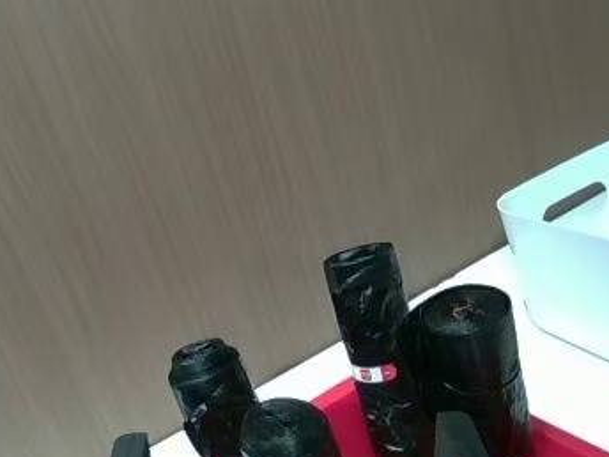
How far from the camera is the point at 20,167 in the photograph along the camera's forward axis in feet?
1.64

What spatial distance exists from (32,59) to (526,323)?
46.2cm

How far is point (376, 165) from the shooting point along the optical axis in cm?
65.6

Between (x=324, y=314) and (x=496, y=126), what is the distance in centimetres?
26.1

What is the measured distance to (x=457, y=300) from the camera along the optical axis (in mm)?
357

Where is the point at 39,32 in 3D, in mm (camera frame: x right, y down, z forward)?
(-191, -141, 490)

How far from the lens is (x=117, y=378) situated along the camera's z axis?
0.57 m

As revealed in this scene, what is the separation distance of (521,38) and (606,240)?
30.6cm

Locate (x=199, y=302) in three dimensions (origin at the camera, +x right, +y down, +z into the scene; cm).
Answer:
(-9.0, 6.3, 59.3)

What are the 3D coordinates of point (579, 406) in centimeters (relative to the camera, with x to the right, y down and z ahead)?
(19.6, 12.7, 51.0)

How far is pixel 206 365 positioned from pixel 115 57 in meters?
0.26

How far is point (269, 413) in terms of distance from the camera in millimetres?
308

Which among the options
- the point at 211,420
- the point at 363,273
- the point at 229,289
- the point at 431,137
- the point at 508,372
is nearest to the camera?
the point at 508,372

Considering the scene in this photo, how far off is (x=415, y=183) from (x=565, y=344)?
20.2 centimetres

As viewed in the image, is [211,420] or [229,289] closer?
[211,420]

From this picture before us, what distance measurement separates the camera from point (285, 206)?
0.62m

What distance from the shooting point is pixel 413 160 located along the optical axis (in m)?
0.68

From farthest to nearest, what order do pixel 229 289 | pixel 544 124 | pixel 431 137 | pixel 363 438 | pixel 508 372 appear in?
pixel 544 124, pixel 431 137, pixel 229 289, pixel 363 438, pixel 508 372

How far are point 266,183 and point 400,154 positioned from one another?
0.14 meters

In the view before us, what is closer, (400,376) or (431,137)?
(400,376)

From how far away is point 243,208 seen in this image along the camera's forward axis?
0.60 m

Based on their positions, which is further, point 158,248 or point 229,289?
point 229,289

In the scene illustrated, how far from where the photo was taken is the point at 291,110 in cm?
60.1
